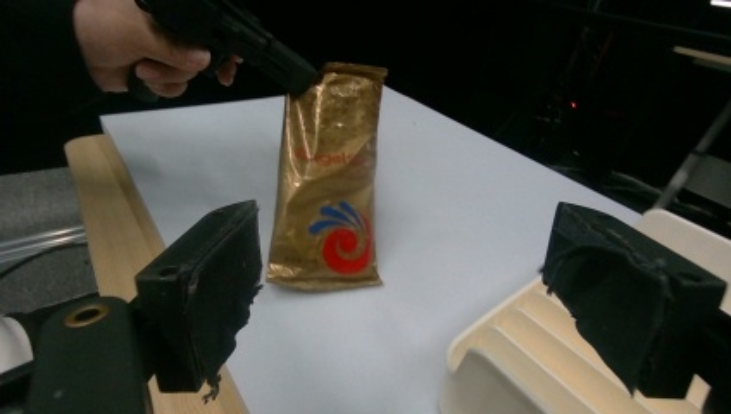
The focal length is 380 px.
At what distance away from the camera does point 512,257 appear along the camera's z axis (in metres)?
0.37

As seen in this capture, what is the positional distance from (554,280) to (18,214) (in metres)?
1.62

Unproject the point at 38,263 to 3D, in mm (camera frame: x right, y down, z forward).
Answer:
(-942, 163, 1074)

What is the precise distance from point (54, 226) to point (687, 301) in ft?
5.05

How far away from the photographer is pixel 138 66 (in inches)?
11.20

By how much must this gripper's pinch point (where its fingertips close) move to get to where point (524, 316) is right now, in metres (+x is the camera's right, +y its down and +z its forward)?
(0.090, 0.062, 0.119)

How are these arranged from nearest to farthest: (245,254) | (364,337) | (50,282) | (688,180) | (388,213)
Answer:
(245,254) < (364,337) < (388,213) < (50,282) < (688,180)

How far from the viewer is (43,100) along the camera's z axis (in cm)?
28.0

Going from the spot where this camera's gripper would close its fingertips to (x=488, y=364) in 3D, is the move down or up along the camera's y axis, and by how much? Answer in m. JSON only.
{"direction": "down", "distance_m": 0.066}

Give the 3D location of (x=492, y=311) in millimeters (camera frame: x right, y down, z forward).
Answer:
(81, 67, 239)

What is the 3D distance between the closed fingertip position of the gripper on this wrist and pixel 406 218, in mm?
292

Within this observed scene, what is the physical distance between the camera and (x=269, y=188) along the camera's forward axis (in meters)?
0.41

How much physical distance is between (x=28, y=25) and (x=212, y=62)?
0.373 ft

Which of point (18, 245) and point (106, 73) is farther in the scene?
point (18, 245)

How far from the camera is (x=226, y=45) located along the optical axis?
266mm

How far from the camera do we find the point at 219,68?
0.30 metres

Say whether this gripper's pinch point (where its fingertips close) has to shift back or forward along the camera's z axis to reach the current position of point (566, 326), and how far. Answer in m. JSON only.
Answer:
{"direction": "forward", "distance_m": 0.114}

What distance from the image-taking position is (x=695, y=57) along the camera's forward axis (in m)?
0.98

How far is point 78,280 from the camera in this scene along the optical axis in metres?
1.04

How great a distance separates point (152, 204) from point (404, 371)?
0.935 feet

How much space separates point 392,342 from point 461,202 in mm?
217

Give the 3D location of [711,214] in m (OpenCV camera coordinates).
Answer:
(1.547, 0.037, 1.662)

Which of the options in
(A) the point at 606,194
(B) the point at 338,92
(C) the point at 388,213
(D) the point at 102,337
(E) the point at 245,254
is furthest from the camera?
(A) the point at 606,194

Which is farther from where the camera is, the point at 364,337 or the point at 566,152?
the point at 566,152

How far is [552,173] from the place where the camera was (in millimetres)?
539

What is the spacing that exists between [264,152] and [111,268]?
0.731 feet

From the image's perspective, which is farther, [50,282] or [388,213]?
[50,282]
